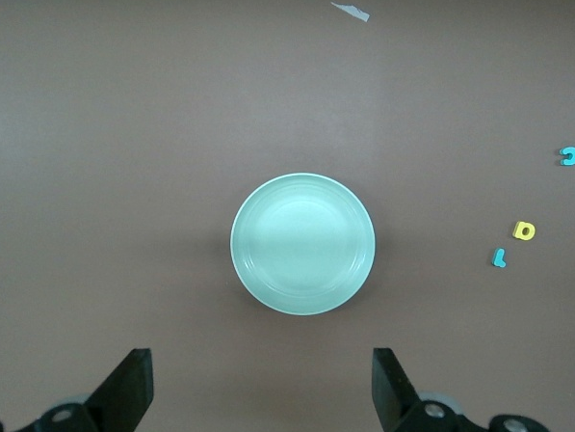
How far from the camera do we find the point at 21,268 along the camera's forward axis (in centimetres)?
55.9

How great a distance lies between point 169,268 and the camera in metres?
0.549

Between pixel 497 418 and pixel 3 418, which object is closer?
pixel 497 418

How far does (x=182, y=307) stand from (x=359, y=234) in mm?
281

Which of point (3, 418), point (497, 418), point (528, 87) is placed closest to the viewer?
point (497, 418)

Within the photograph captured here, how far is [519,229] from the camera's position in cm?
51.7

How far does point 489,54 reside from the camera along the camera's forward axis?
0.494 metres

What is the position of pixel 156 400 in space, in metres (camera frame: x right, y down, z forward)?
(-0.203, 0.286, 0.574)

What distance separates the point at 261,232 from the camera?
0.530m

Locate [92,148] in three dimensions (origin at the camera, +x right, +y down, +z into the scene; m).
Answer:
(-0.280, -0.096, 0.533)

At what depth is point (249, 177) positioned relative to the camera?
528 mm

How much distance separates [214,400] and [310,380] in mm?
152

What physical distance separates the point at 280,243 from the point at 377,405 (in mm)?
394

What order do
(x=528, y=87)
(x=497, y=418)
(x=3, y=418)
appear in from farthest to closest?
(x=3, y=418) → (x=528, y=87) → (x=497, y=418)

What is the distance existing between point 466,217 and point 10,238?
66.9 centimetres

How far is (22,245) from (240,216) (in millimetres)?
339

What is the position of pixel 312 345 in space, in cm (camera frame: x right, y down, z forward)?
(3.7, 19.2, 55.3)

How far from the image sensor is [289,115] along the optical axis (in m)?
0.515

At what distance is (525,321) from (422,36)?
0.427m

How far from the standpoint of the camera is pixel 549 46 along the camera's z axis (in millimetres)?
489

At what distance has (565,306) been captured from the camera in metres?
0.529

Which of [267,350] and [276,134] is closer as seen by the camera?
[276,134]

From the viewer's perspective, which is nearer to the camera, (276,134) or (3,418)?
(276,134)
